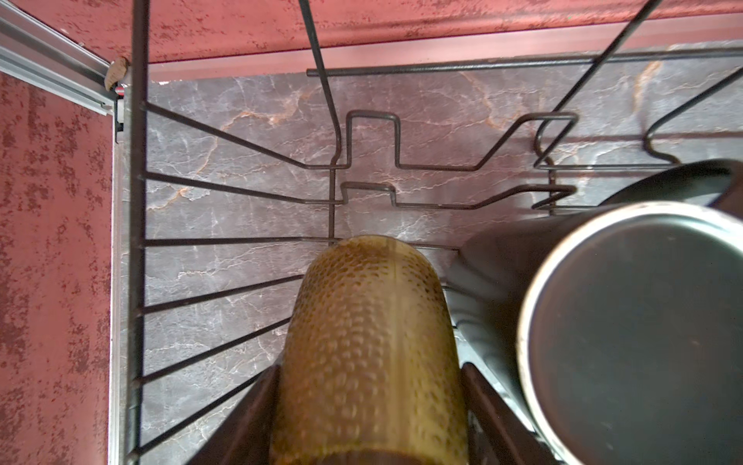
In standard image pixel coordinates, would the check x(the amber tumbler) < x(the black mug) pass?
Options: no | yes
yes
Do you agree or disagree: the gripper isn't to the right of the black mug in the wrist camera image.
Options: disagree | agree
agree
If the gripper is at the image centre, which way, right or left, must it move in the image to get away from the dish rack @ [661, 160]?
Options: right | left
left
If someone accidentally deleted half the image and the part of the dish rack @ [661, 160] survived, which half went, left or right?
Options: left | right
left
